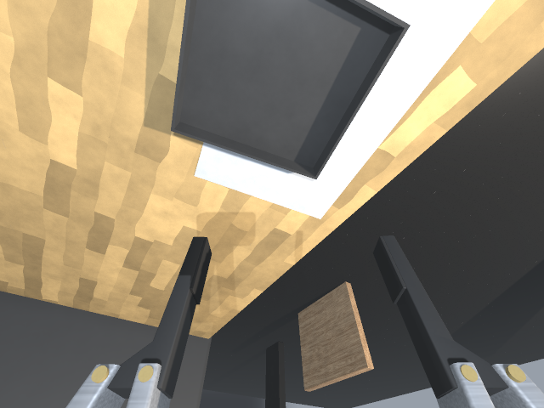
Q: Can you tell how far the tray at (280, 75) is from the camera? Round it. Tell me briefly.
A: I'd estimate 14 inches.
Q: Can you tell how far the surface at (145, 271) is from the camera? Round it. Tell me briefly.
A: I'd estimate 27 inches.
Q: Can you tell how far the surface at (462, 94) is from the camera? Round it. Tell me briefly.
A: I'd estimate 15 inches.
Q: Can you tell how far the surface at (166, 191) is from the camera? Round it. Tell me briefly.
A: I'd estimate 19 inches.
Q: Can you tell how far the surface at (216, 175) is from the camera? Round it. Tell me briefly.
A: I'd estimate 18 inches.
